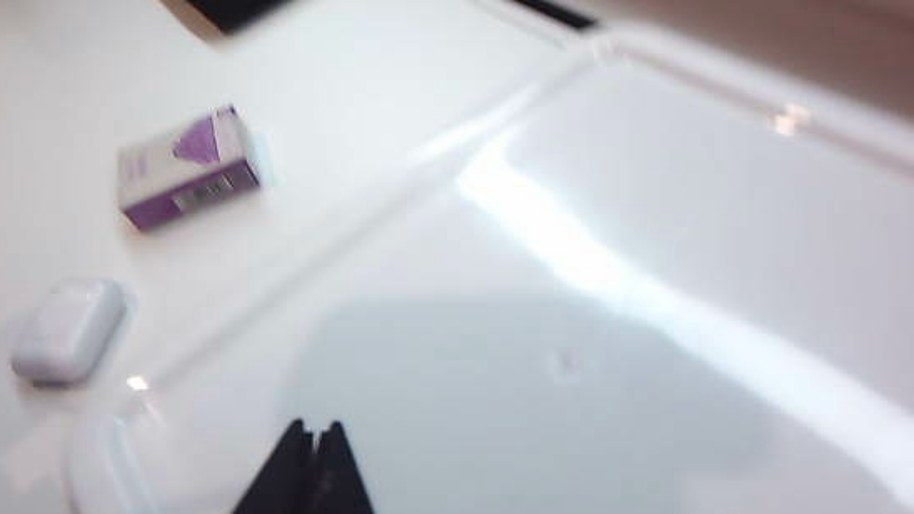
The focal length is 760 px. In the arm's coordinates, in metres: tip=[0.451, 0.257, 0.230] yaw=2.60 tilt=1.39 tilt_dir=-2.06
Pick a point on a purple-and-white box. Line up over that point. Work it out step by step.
Purple-and-white box: at (189, 171)
Going straight down, the gripper lands: below the image
Offset right in the image ≈ -0.154 m
Offset up in the image ≈ 0.262 m
Image right, in the arm's axes = (cos(yaw), sin(yaw)) = (cos(2.60), sin(2.60)) = (-0.857, 0.516)
Image up, in the arm's axes = (-sin(yaw), cos(yaw)) = (-0.516, -0.857)
Move = offset right * image right + offset up * image up = -0.154 * (-0.857, 0.516) + 0.262 * (-0.516, -0.857) = (-0.003, -0.304) m
Goal = tip + move = (0.451, 0.257) + (-0.003, -0.304) = (0.448, -0.047) m
Distance to move = sqrt((-0.003)^2 + (-0.304)^2) = 0.304 m
Lined up before the move (within 0.02 m)? 0.304 >= 0.02, so no
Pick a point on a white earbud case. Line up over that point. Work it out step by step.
White earbud case: at (69, 331)
Going straight down, the gripper lands: below the image
Offset right in the image ≈ -0.200 m
Offset up in the image ≈ 0.169 m
Image right, in the arm's axes = (cos(yaw), sin(yaw)) = (cos(2.60), sin(2.60)) = (-0.857, 0.516)
Image up, in the arm's axes = (-sin(yaw), cos(yaw)) = (-0.516, -0.857)
Move = offset right * image right + offset up * image up = -0.200 * (-0.857, 0.516) + 0.169 * (-0.516, -0.857) = (0.084, -0.248) m
Goal = tip + move = (0.451, 0.257) + (0.084, -0.248) = (0.535, 0.009) m
Distance to move = sqrt(0.084^2 + (-0.248)^2) = 0.262 m
Lined up before the move (within 0.02 m)? 0.262 >= 0.02, so no
